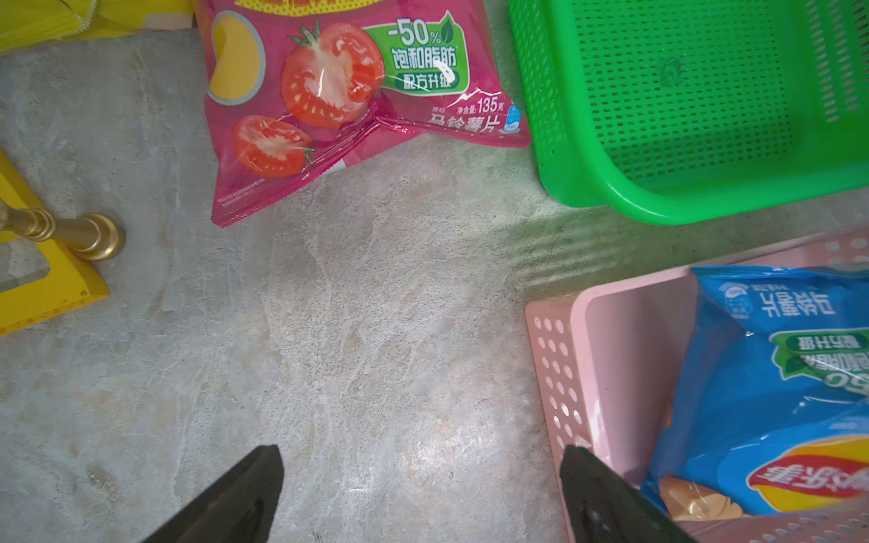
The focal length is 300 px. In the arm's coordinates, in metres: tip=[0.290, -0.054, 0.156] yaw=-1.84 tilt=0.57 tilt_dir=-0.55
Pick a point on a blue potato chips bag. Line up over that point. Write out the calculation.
Blue potato chips bag: at (761, 447)
Going straight down, the gripper lands at: (391, 366)
Gap right in the picture: about 0.213 m
Gap up in the picture: about -0.034 m
Picture right, in the arm's axes = (cos(yaw), sin(yaw)) = (cos(-1.84), sin(-1.84)) = (-0.266, -0.964)
Picture up, in the arm's axes = (-sin(yaw), cos(yaw)) = (0.964, -0.266)
Move = gap right * picture right + gap up * picture up = 0.213 * (-0.266, -0.964) + (-0.034) * (0.964, -0.266) = (-0.089, -0.196) m
Goal = tip + move = (0.290, -0.054) + (-0.089, -0.196) = (0.201, -0.250) m
Distance to move = sqrt((-0.089)^2 + (-0.196)^2) = 0.215 m
Lined up before moving (within 0.02 m)? 0.215 >= 0.02, so no
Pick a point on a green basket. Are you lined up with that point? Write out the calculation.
Green basket: at (698, 106)
Going straight down, the gripper lands at: (391, 366)
Gap right in the picture: about 0.297 m
Gap up in the picture: about 0.227 m
Picture right, in the arm's axes = (cos(yaw), sin(yaw)) = (cos(-1.84), sin(-1.84)) = (-0.266, -0.964)
Picture up, in the arm's axes = (-sin(yaw), cos(yaw)) = (0.964, -0.266)
Move = gap right * picture right + gap up * picture up = 0.297 * (-0.266, -0.964) + 0.227 * (0.964, -0.266) = (0.140, -0.347) m
Goal = tip + move = (0.290, -0.054) + (0.140, -0.347) = (0.430, -0.401) m
Distance to move = sqrt(0.140^2 + (-0.347)^2) = 0.374 m
Lined up (within 0.02 m)? 0.374 >= 0.02, so no
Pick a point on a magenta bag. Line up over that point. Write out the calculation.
Magenta bag: at (333, 78)
Going straight down, the gripper lands at: (391, 366)
Gap right in the picture: about -0.036 m
Gap up in the picture: about 0.151 m
Picture right, in the arm's axes = (cos(yaw), sin(yaw)) = (cos(-1.84), sin(-1.84)) = (-0.266, -0.964)
Picture up, in the arm's axes = (-sin(yaw), cos(yaw)) = (0.964, -0.266)
Move = gap right * picture right + gap up * picture up = -0.036 * (-0.266, -0.964) + 0.151 * (0.964, -0.266) = (0.155, -0.005) m
Goal = tip + move = (0.290, -0.054) + (0.155, -0.005) = (0.445, -0.059) m
Distance to move = sqrt(0.155^2 + (-0.005)^2) = 0.155 m
Lined up before moving (within 0.02 m)? 0.155 >= 0.02, so no
